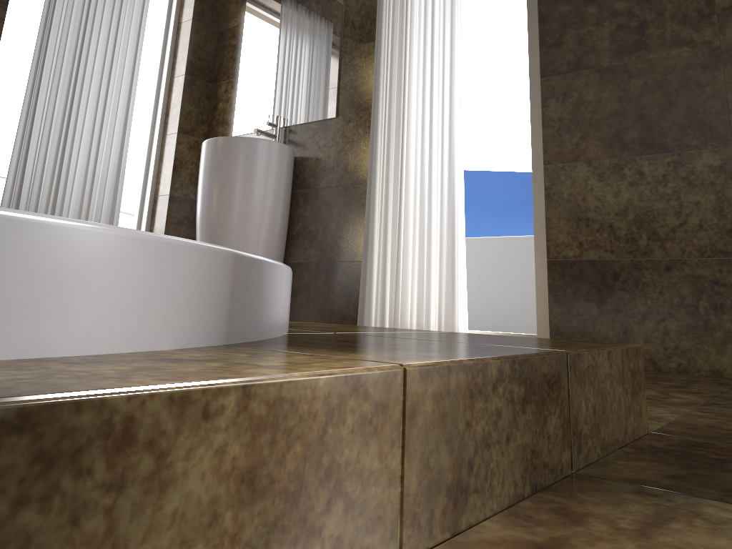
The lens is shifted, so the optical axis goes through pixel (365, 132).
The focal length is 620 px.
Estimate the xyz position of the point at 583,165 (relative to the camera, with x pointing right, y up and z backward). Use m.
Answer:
(0.81, -0.12, -2.29)

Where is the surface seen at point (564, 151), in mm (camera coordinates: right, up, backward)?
(753, -74, -2346)

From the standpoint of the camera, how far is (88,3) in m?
3.15

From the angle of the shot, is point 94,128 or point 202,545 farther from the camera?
point 94,128

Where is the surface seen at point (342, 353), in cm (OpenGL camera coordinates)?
(-2, -18, -52)

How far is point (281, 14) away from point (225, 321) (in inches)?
123

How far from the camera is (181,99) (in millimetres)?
3589

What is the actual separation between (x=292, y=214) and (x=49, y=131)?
1202 millimetres

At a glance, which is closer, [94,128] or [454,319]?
[454,319]

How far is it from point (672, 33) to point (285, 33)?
201 centimetres

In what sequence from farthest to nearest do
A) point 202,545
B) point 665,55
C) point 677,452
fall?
1. point 665,55
2. point 677,452
3. point 202,545

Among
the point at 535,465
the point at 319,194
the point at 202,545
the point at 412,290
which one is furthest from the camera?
the point at 319,194

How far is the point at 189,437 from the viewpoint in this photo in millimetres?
292

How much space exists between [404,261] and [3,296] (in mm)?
2308

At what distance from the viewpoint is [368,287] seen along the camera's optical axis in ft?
8.71

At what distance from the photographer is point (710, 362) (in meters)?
1.90

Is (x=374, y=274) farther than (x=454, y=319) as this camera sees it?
Yes

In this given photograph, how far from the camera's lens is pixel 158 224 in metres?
3.43

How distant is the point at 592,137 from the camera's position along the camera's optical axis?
2.29 m

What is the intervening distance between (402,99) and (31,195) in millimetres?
1735

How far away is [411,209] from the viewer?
105 inches

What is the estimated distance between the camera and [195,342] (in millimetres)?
512

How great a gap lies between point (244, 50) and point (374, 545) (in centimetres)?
344
